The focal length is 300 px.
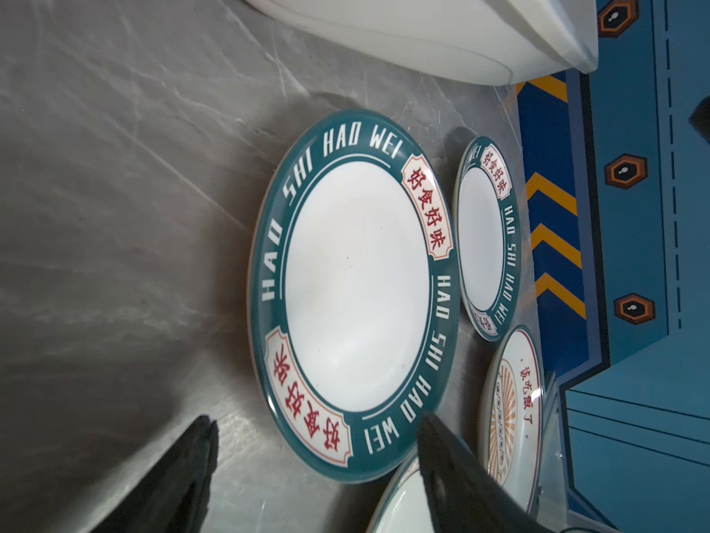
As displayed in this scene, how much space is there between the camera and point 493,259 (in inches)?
13.74

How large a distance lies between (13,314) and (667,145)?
2.179 feet

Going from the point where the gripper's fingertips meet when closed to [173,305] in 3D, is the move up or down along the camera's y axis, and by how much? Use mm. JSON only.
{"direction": "up", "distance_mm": 36}

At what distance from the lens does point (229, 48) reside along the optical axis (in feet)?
0.389

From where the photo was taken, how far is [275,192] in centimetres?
11.3

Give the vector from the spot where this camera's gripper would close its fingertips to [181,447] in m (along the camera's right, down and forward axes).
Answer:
(-0.030, -0.007, -0.024)

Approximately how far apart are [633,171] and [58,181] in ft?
2.110

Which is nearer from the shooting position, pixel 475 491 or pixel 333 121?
pixel 475 491

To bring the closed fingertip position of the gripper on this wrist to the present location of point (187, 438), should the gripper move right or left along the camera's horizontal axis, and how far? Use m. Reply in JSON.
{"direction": "left", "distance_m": 0.031}

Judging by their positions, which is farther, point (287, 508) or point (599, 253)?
point (599, 253)

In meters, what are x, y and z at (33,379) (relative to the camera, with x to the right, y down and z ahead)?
(-0.088, 0.029, 0.072)

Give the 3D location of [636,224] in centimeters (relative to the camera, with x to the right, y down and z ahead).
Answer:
(41.1, -5.9, 49.9)

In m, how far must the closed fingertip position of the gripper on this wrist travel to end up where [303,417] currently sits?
0.039

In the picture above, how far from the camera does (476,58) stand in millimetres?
199

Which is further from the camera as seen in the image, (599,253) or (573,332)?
(573,332)

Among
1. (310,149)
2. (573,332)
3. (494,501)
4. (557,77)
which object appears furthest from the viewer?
(573,332)

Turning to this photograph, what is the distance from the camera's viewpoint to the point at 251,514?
4.84 inches

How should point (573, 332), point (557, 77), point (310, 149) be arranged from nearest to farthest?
point (310, 149) → point (557, 77) → point (573, 332)

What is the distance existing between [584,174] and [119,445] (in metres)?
0.638

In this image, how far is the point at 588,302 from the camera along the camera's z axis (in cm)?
55.5

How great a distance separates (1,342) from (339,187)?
138mm

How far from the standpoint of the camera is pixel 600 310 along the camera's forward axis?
0.550m

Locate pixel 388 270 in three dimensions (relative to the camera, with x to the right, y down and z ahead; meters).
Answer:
(0.019, 0.002, 0.196)

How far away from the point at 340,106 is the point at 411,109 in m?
0.085

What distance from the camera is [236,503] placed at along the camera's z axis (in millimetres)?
118

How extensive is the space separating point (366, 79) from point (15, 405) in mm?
215

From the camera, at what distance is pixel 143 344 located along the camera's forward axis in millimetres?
93
